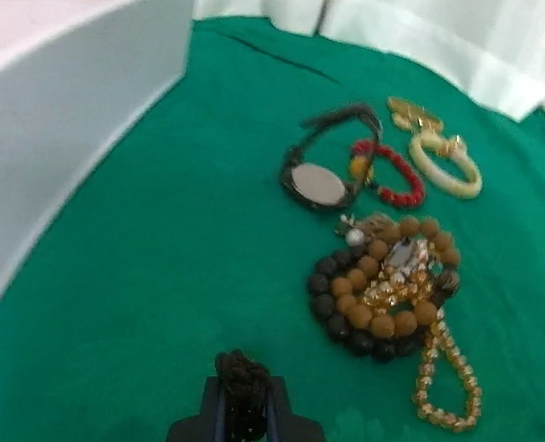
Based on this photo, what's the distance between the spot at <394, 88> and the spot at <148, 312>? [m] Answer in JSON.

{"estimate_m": 0.424}

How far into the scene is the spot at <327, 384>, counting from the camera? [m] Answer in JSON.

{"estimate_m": 0.156}

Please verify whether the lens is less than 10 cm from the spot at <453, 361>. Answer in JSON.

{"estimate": false}

